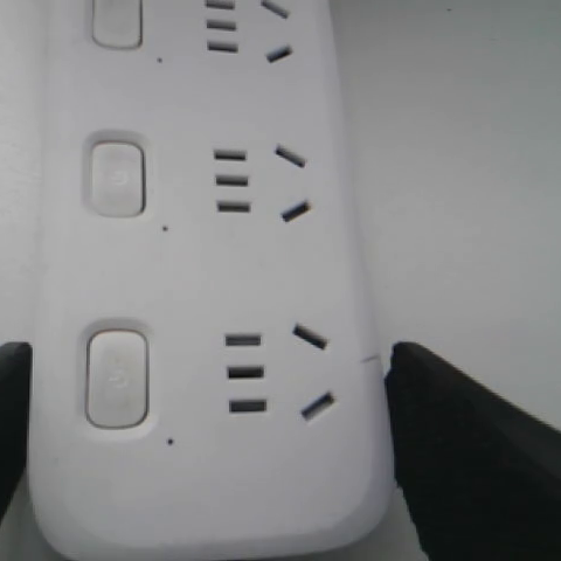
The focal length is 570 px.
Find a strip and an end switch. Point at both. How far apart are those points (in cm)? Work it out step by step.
Strip: pixel (210, 269), depth: about 11.7 cm
End switch: pixel (117, 376), depth: about 10.8 cm
Gap across the image: about 2.6 cm
Depth gap = 11.7 - 10.8 = 0.9 cm
Straight-line distance = sqrt(gap across the image^2 + depth gap^2) = sqrt(2.6^2 + 0.9^2) = 2.8 cm
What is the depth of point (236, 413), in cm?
10.9
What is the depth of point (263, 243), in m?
0.121
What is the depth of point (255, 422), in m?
0.109
